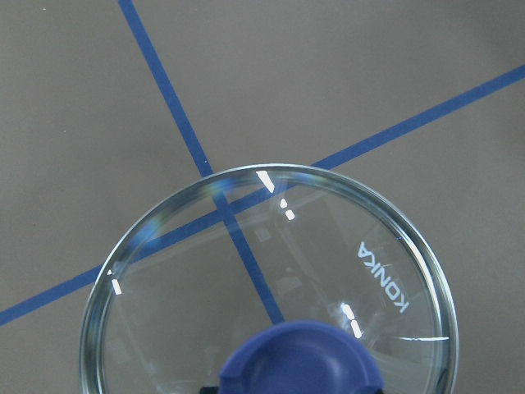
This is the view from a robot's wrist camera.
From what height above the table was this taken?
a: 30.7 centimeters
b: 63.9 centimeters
a
